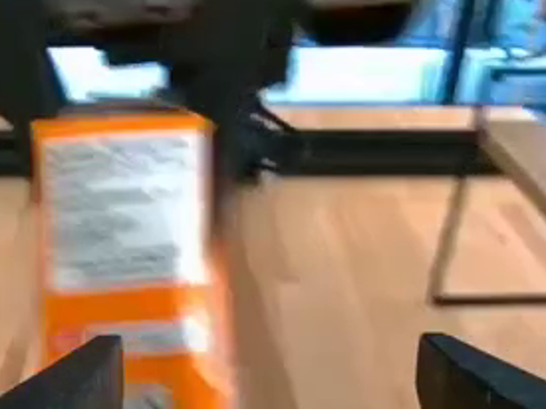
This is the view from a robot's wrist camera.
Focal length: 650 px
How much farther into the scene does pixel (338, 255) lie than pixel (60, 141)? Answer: 40.2 centimetres
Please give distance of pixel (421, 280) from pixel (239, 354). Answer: 17.2 centimetres
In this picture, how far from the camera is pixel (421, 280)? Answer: 52.3 centimetres
